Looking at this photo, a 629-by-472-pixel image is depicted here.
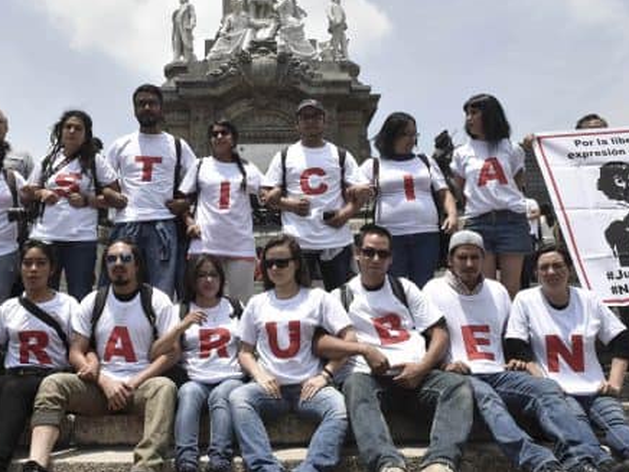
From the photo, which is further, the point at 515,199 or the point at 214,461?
the point at 515,199

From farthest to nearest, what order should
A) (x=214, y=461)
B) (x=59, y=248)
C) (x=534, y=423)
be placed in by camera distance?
(x=59, y=248), (x=534, y=423), (x=214, y=461)

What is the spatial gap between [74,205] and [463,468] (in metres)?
3.86

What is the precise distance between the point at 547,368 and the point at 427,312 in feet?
3.06

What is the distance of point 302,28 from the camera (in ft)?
70.8

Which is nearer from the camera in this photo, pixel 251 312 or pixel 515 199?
pixel 251 312

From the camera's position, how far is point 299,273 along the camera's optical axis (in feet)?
16.2

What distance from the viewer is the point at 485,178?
605 centimetres

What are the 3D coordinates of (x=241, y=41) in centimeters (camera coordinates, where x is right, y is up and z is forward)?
(-237, 633, 2059)

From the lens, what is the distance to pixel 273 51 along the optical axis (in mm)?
19793

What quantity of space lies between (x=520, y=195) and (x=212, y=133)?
2.91 meters

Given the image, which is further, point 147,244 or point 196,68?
point 196,68

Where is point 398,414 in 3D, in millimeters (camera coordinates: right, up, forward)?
(607, -1305, 4836)

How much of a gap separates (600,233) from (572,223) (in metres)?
0.27

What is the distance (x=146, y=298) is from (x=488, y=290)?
8.53 feet

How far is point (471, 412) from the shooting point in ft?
14.3

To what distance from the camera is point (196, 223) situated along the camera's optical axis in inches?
229

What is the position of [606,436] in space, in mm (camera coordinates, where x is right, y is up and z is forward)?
(1918, -1322, 4520)

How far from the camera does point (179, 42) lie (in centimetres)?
2149

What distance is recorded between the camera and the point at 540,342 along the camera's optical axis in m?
4.91

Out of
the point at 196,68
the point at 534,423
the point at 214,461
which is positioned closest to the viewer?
the point at 214,461

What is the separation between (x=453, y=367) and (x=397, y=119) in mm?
2485

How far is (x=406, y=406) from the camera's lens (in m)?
4.77
